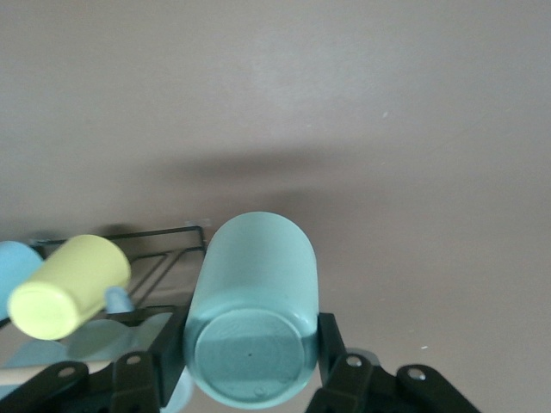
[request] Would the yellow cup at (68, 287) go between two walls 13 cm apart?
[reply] Yep.
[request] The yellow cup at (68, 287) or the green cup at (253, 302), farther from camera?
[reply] The yellow cup is more distant.
